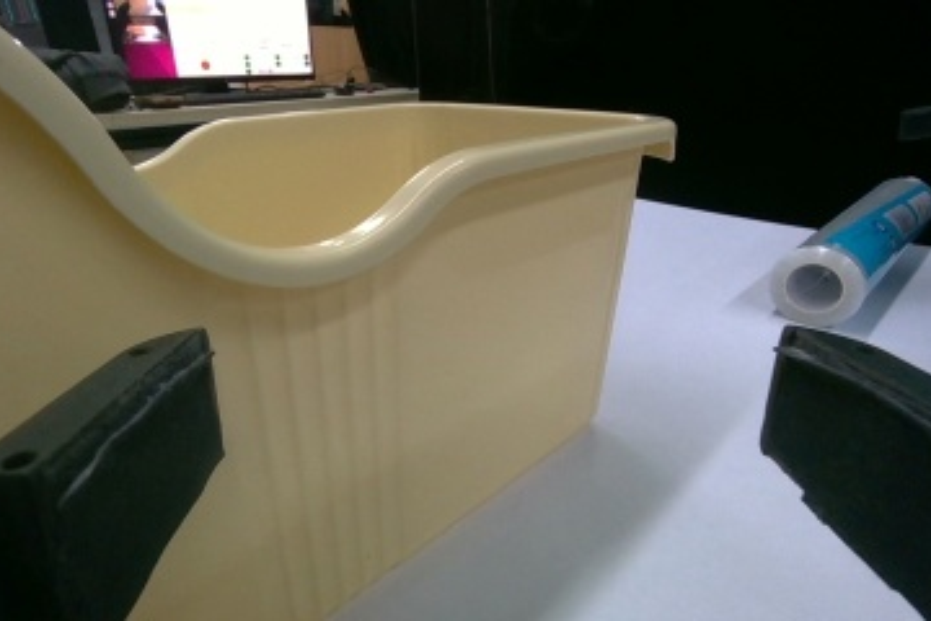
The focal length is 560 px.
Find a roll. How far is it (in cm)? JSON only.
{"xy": [823, 278], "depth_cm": 42.1}
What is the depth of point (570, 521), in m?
0.238
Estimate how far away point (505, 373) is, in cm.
22.5
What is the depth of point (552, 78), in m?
1.145
